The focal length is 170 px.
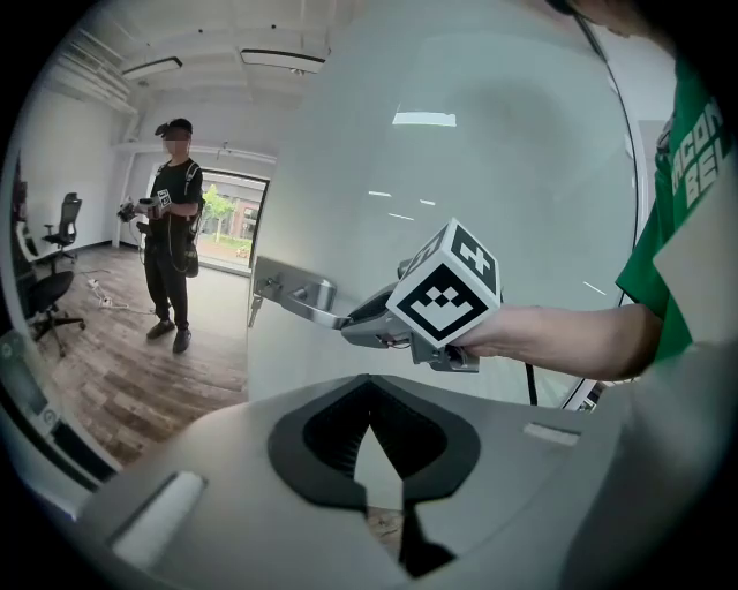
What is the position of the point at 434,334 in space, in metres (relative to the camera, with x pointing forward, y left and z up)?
(0.133, -0.052, -0.035)

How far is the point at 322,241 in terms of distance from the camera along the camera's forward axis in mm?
275

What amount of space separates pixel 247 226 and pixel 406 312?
3.56 m

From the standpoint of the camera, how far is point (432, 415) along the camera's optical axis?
0.206 feet

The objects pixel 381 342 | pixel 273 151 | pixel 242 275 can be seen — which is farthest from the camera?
pixel 242 275

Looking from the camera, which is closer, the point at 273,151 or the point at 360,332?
the point at 360,332

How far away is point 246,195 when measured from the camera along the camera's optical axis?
2.47 meters

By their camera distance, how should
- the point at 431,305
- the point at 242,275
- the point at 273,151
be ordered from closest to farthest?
1. the point at 431,305
2. the point at 273,151
3. the point at 242,275

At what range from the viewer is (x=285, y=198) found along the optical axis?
0.860 ft

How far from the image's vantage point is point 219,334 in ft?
4.11

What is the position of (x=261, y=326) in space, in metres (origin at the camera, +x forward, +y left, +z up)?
(0.320, 0.222, -0.073)

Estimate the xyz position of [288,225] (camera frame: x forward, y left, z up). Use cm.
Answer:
(27.1, 13.8, 11.3)

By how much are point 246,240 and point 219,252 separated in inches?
23.59

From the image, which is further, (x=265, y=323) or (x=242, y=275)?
(x=242, y=275)

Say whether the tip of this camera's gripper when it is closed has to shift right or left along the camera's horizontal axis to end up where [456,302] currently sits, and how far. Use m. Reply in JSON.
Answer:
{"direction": "right", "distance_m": 0.052}

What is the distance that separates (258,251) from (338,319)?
197mm

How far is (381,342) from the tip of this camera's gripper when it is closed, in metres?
0.07

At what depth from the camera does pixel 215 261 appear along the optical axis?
2.54 meters

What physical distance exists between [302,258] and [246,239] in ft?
10.97

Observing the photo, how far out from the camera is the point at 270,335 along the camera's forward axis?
32.5 centimetres

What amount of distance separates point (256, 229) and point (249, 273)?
0.80m

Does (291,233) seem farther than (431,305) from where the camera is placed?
Yes

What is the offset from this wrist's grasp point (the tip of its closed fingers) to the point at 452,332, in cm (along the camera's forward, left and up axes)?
(1.6, -5.7, 2.1)

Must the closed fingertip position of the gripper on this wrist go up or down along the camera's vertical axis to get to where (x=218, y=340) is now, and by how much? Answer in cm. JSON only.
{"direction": "down", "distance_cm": 37.0}

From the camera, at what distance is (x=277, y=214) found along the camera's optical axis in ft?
0.88

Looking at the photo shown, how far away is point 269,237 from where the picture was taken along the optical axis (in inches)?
10.85

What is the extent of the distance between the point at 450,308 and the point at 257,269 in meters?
0.31
